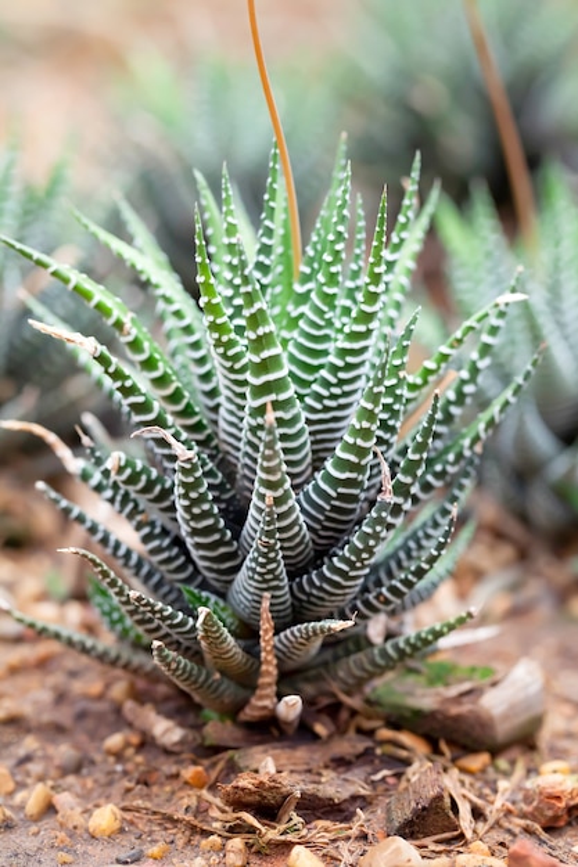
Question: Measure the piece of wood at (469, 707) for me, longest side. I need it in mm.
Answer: Looks like 42 mm.

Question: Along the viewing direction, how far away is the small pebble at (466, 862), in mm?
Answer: The depth is 339 mm.

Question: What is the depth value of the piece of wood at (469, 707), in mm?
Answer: 386 mm.

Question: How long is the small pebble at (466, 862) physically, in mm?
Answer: I'd say 18 mm.

